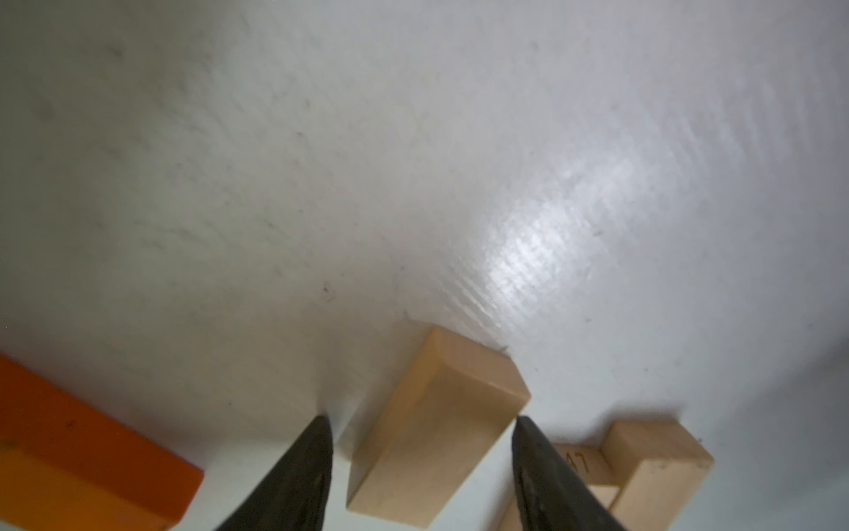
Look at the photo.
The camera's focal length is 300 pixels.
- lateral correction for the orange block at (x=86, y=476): Left.
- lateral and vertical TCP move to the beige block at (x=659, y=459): 8 cm to the right, 1 cm down.
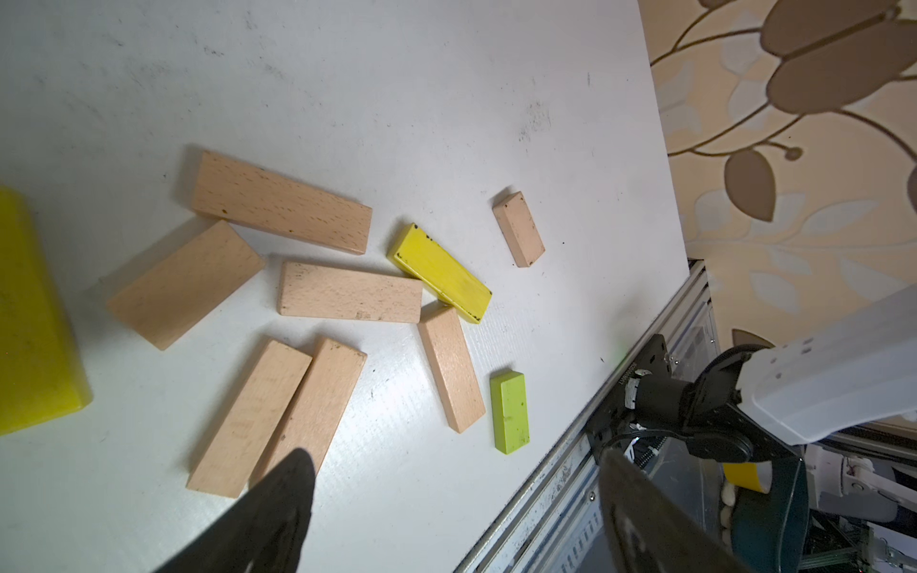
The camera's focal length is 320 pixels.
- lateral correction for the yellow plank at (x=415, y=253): Left.
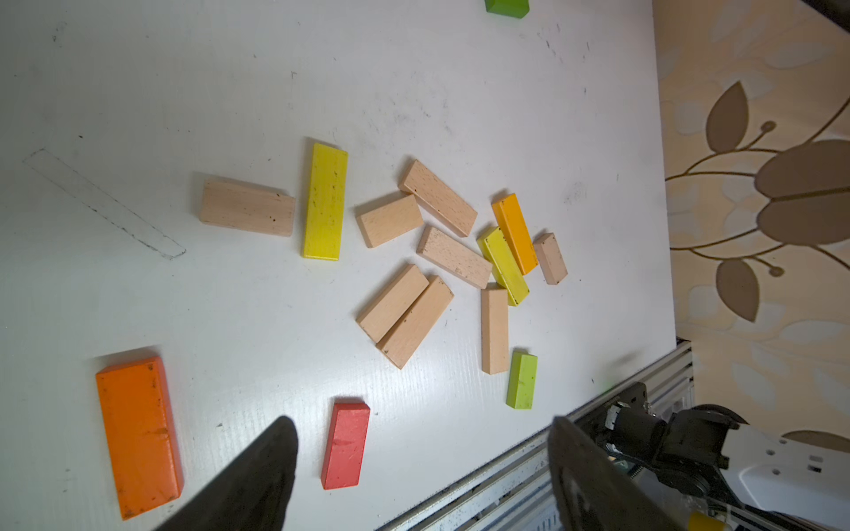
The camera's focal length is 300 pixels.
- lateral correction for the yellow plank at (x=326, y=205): Left.
